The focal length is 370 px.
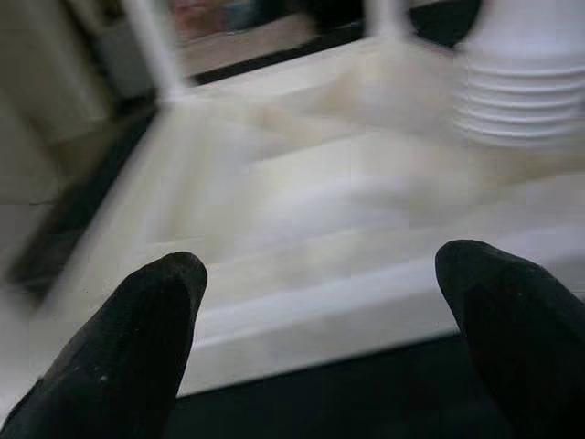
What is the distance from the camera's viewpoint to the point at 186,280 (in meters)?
0.088

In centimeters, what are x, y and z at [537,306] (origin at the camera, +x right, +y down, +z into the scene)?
(4.4, 1.6, 6.6)

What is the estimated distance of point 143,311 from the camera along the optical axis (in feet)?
0.226

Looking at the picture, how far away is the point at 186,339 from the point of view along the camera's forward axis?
0.084 meters

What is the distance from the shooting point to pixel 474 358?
0.079 m

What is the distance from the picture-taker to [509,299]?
0.072m

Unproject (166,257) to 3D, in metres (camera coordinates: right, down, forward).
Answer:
(-0.032, 0.010, 0.093)

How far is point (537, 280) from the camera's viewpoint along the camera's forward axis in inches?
2.71

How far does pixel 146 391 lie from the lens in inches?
2.55

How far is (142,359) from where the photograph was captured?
0.213 ft

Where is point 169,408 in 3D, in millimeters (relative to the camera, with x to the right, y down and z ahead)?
(-25, 38, 73)

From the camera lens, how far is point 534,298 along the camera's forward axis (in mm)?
67

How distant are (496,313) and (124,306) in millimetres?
73

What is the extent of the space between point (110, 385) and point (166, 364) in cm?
1.5

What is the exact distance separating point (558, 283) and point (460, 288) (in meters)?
0.022

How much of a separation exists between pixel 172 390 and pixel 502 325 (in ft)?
0.222
